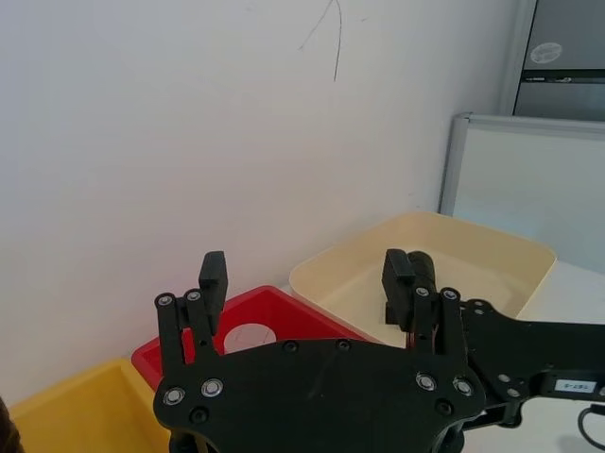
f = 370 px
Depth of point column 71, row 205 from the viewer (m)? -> around 0.350 metres
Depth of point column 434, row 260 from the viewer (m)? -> around 0.747 metres
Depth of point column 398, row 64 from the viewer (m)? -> around 0.659 metres
